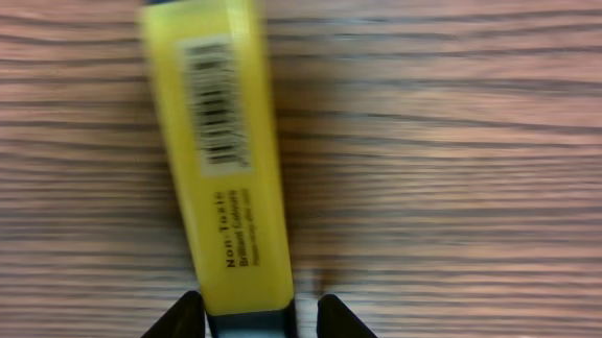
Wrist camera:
(1) Camera distance of the yellow highlighter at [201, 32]? Round it.
Solution: 7 cm.
(2) In the tool frame, what's the up-or-down component of the offset to the yellow highlighter from the tool axis? Round it.
Solution: 7 cm up.
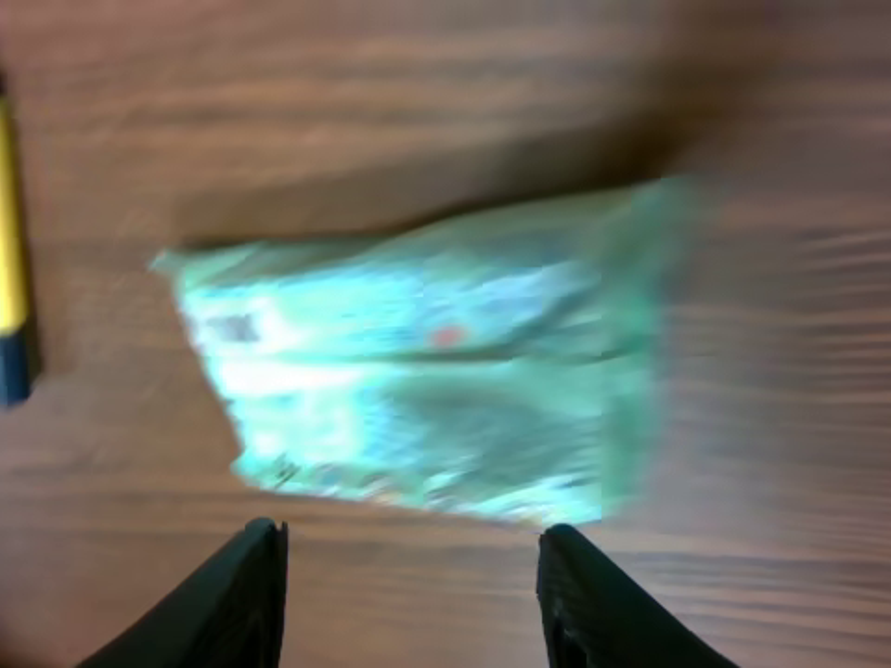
(3) Camera distance of the teal packet? Round it.
Solution: 13 cm.
(4) In the tool frame, what's the up-or-down component of the offset to the teal packet from the tool axis? Round it.
Solution: 1 cm up.
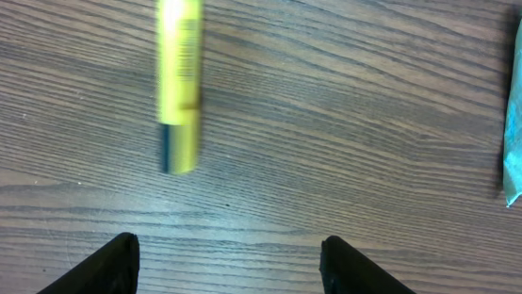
(5) Camera distance of the teal packet at [521, 119]? Round it.
Solution: 19 cm.
